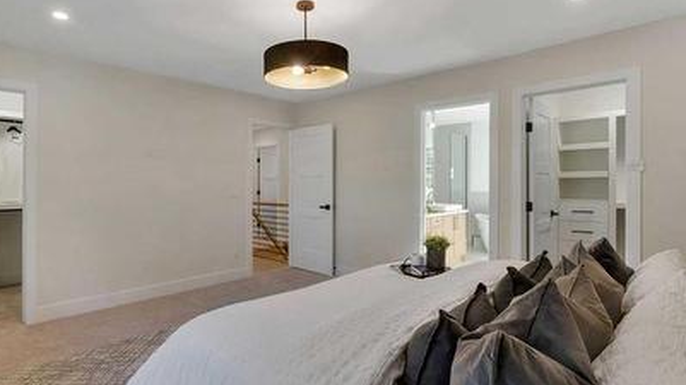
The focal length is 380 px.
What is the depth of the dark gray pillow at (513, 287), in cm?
143.5
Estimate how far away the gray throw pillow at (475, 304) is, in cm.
127.3
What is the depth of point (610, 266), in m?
1.917
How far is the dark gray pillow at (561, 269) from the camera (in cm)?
161.6
